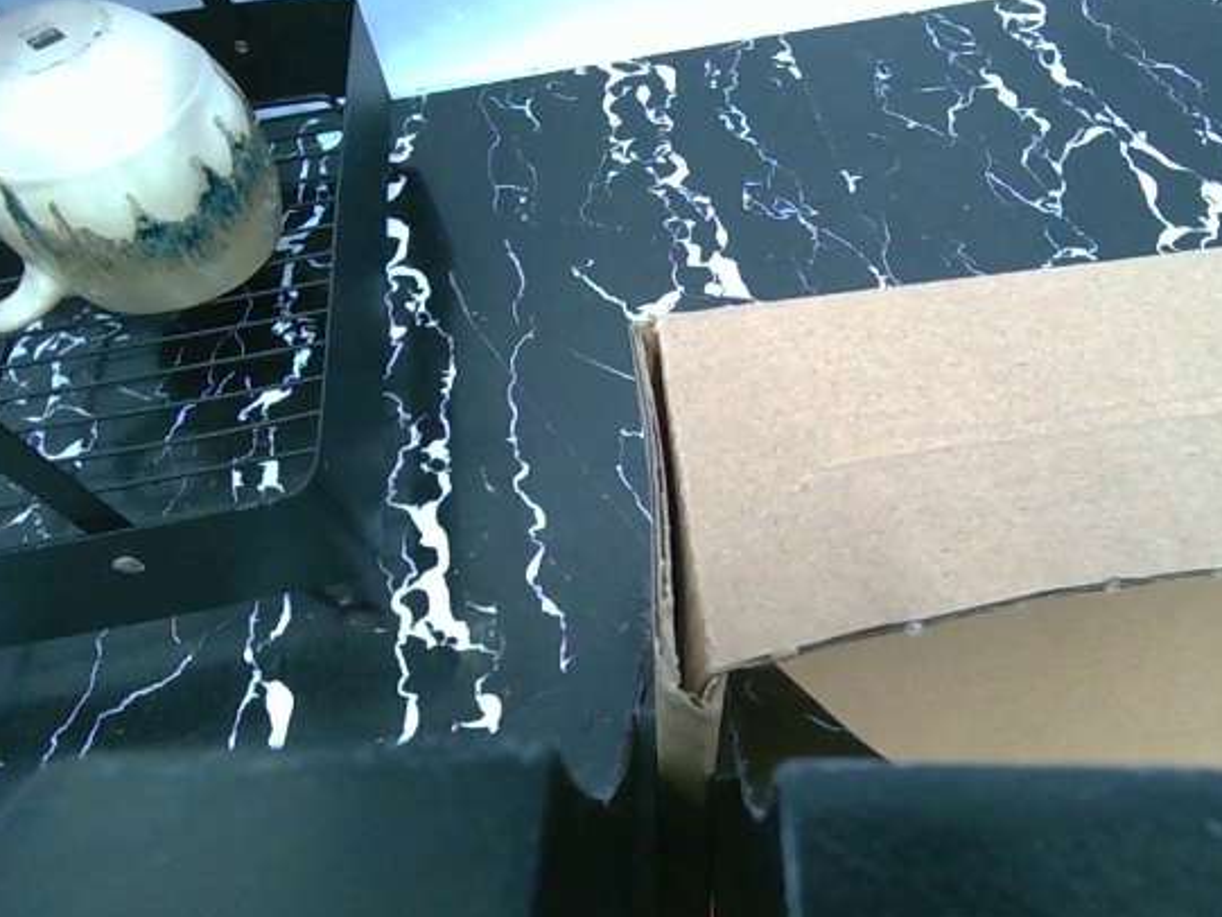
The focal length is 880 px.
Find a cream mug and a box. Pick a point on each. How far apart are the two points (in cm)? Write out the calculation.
Cream mug: pixel (129, 177), depth ≈ 29.8 cm
Box: pixel (1094, 513), depth ≈ 9.1 cm
Difference across the image ≈ 26.3 cm
Depth difference = 29.8 - 9.1 = 20.7 cm
Total distance = √(difference across the image² + depth difference²) = √(26.3² + 20.7²) = 33.5 cm
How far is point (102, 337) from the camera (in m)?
0.38
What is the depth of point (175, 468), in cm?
33.9
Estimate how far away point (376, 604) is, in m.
0.30
